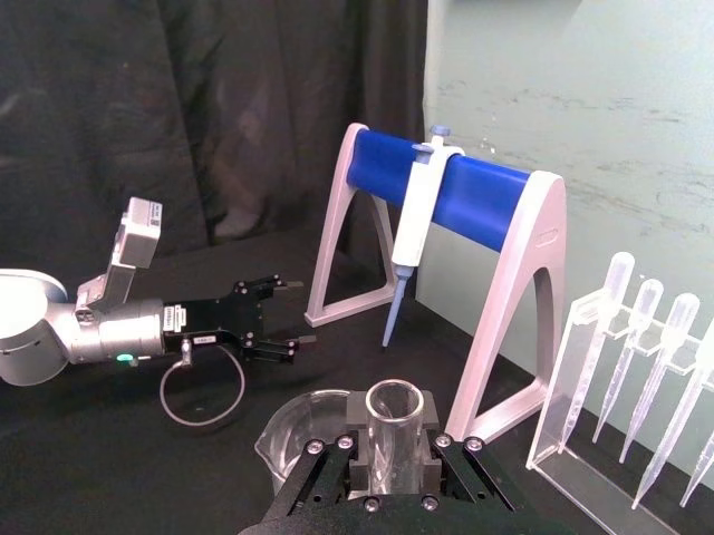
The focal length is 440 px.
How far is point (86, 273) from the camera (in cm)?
77.4
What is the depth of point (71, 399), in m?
0.495
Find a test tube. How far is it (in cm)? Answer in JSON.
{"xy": [395, 401], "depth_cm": 14.7}
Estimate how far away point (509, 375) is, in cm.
53.8
